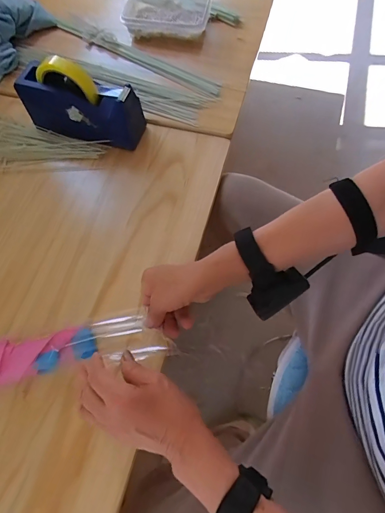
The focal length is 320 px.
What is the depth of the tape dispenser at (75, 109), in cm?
55.0
